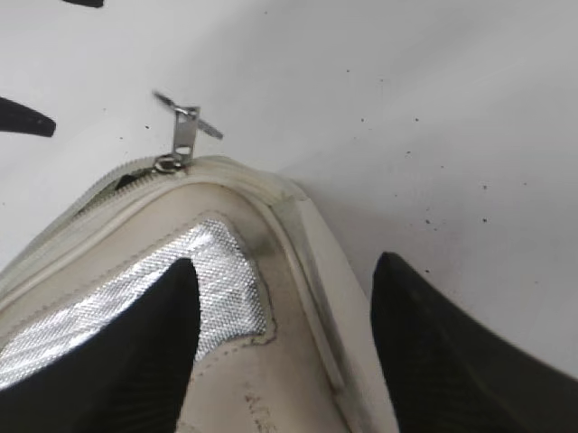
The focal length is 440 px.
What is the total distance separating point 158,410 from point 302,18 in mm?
210

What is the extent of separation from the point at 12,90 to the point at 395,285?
0.29 m

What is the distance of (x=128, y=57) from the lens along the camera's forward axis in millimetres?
266

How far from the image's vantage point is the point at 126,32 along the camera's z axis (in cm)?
26.5

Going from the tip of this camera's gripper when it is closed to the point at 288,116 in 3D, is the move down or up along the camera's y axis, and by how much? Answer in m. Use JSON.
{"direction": "up", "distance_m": 0.072}

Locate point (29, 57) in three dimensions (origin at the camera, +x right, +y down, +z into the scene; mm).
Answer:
(-164, -90, 281)

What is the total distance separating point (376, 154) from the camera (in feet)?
0.77

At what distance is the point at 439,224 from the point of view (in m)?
0.23

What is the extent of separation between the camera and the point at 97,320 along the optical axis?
183 millimetres

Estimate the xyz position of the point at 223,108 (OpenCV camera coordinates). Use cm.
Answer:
(-3.9, -5.2, 25.3)

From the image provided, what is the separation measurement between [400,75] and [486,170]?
0.214 feet

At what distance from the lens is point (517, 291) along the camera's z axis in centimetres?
21.9

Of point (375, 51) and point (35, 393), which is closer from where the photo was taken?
point (35, 393)

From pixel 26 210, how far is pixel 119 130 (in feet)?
0.27

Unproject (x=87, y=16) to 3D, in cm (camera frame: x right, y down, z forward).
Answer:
(-12.4, -11.1, 27.1)

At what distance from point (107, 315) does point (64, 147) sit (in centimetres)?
14.0

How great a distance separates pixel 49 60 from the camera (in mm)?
278

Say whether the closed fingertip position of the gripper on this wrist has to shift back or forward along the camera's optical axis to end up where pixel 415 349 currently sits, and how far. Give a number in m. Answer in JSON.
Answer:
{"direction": "back", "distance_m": 0.033}

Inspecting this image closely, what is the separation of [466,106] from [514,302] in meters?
0.10

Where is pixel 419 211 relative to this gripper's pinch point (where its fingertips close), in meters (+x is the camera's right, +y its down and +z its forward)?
(0.067, -0.020, 0.108)

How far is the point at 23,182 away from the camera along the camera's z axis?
284 millimetres

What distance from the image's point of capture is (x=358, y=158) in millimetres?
237

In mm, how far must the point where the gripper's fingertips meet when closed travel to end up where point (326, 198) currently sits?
124

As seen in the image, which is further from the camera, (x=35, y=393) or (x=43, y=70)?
(x=43, y=70)
